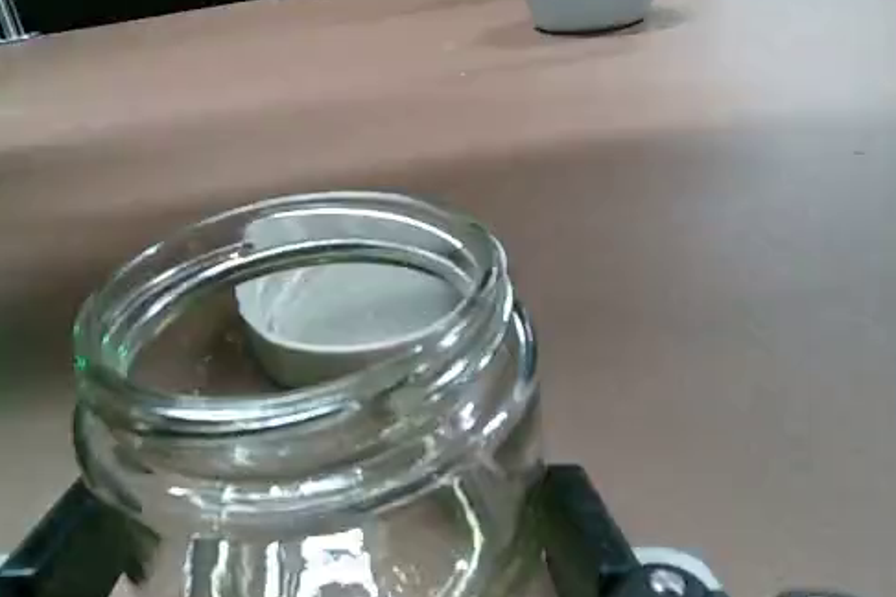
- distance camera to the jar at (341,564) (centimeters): 11
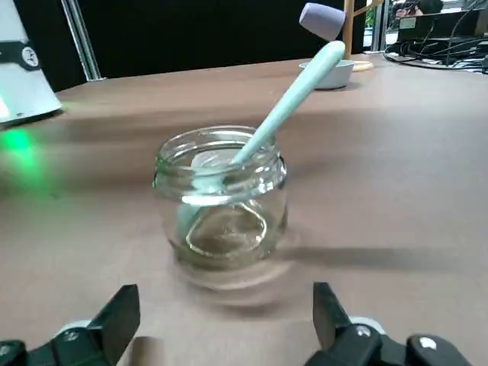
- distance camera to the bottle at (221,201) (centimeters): 16
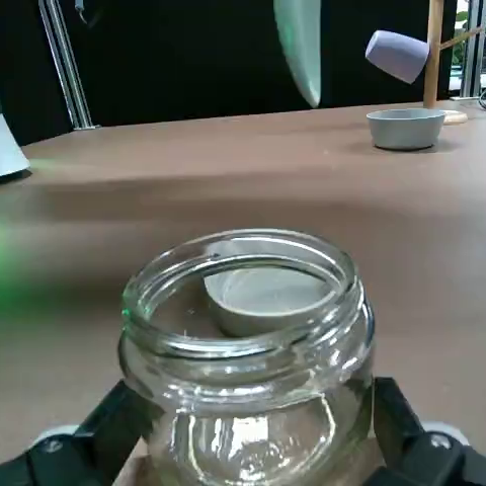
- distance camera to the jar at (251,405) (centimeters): 11
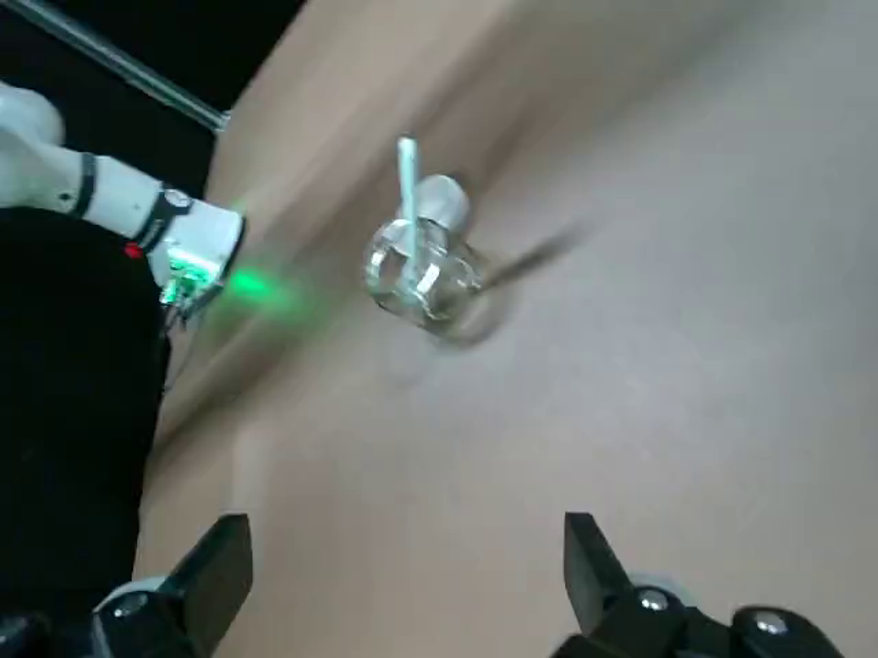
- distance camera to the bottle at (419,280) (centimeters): 41
